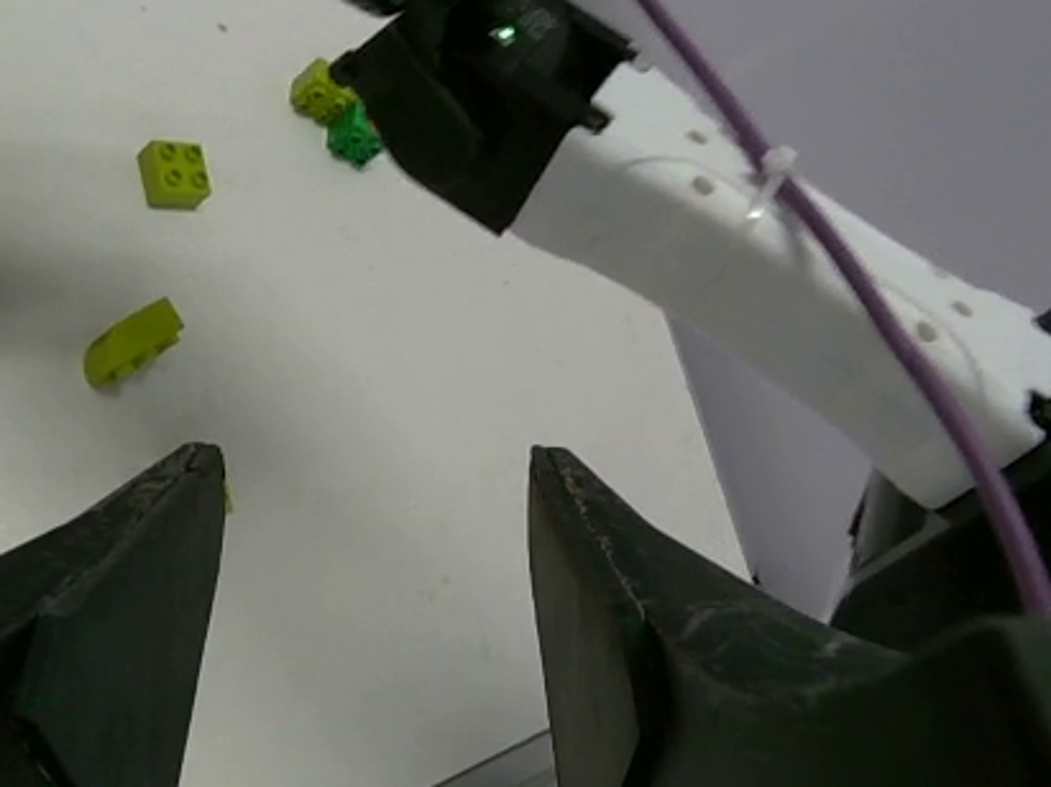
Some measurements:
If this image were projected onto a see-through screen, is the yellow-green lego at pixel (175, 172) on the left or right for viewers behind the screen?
right
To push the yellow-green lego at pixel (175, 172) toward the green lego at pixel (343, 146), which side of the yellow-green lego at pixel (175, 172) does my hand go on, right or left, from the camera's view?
left
